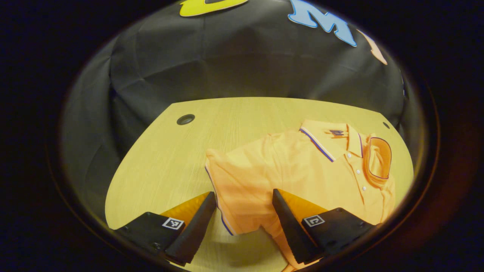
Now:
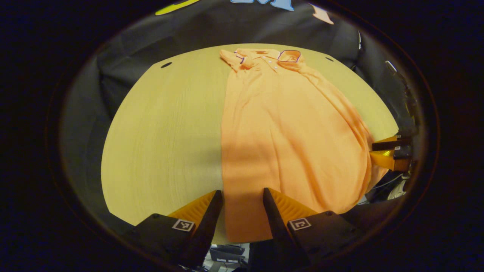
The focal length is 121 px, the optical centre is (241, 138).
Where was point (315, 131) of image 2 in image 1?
out of view
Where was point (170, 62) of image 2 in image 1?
[191, 115]
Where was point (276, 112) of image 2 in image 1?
out of view
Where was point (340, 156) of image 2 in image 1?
out of view
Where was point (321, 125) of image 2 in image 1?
out of view
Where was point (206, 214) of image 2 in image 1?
on the gripper
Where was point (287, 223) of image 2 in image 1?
on the gripper
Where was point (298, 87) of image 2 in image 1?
out of view
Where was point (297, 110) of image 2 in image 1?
out of view
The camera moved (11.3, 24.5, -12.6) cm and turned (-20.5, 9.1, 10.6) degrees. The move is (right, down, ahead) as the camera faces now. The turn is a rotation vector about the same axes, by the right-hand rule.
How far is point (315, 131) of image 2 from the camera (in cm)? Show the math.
Same point in image 1: out of view, so can't triangulate
Depth ≈ 17.0 cm
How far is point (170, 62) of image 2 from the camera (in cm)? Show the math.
Same point in image 1: (191, 115)
Lens distortion: too large to triangulate
Depth ≈ 39.0 cm
